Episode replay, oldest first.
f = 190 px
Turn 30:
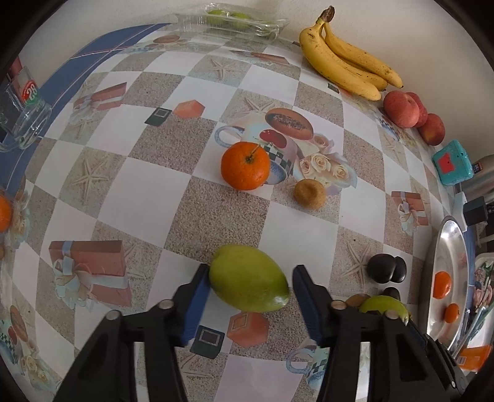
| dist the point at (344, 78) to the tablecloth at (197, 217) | 28.8 centimetres |
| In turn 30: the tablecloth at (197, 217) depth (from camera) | 13.7 centimetres |
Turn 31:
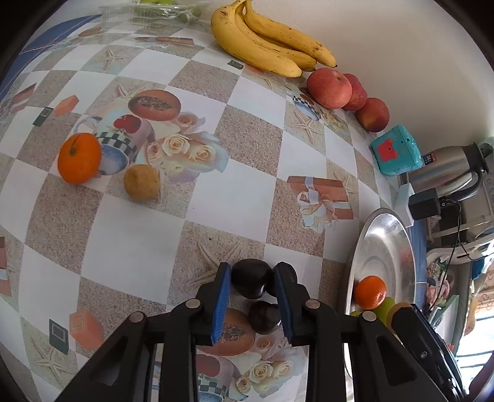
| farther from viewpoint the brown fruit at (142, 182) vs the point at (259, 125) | The point at (259, 125) |
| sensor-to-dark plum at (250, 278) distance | 11.8 centimetres |
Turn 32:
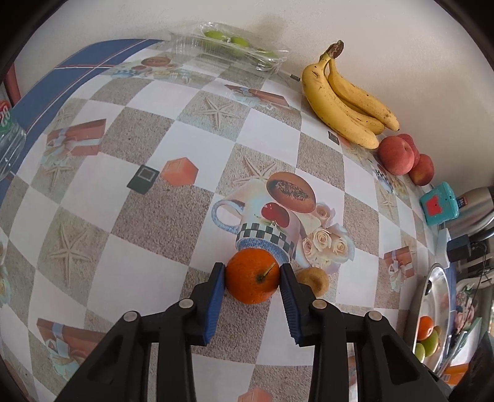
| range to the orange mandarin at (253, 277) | 10.3 centimetres |
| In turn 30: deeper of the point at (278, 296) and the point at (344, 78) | The point at (344, 78) |
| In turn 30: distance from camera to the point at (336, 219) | 15.9 centimetres |
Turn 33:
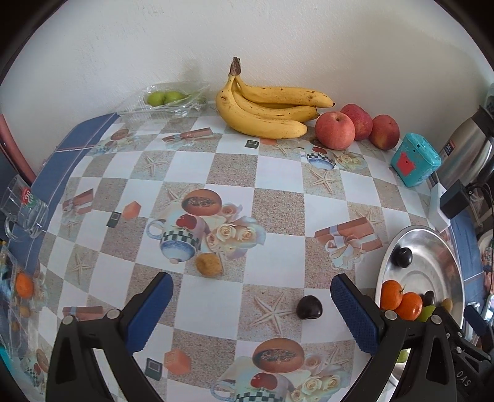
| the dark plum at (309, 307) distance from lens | 16.2 centimetres |
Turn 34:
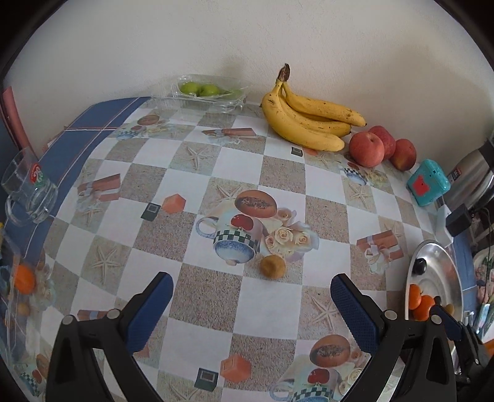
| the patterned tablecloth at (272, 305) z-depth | 18.0 centimetres |
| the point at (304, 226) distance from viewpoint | 23.1 centimetres |
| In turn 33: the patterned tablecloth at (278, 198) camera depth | 24.2 centimetres |
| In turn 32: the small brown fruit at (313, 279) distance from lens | 13.2 centimetres |
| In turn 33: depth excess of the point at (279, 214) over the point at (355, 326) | 16.0 centimetres |
